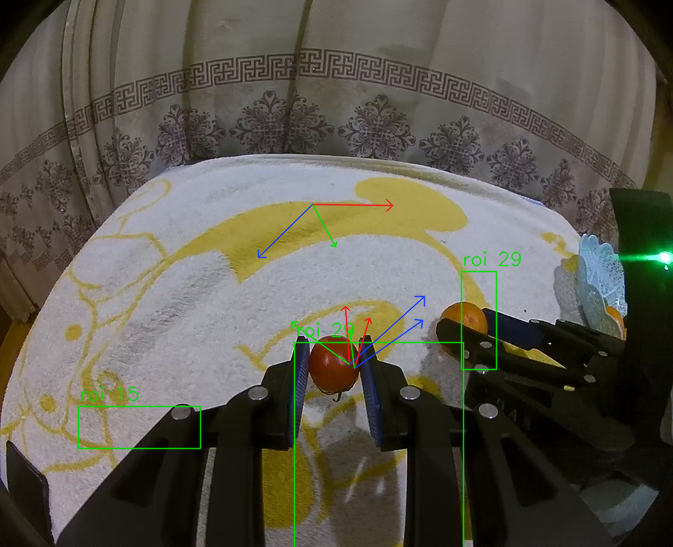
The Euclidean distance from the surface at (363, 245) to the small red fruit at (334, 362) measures 15.6 cm.
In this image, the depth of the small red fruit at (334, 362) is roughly 10.6 cm.
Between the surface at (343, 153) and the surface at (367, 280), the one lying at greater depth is the surface at (343, 153).
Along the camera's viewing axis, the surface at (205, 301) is 18.1 cm out.
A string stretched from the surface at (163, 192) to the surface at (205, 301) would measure 21.7 cm.
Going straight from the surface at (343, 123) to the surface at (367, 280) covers 31.5 cm.
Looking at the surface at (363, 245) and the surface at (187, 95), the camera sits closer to the surface at (363, 245).
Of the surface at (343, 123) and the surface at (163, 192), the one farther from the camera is the surface at (343, 123).
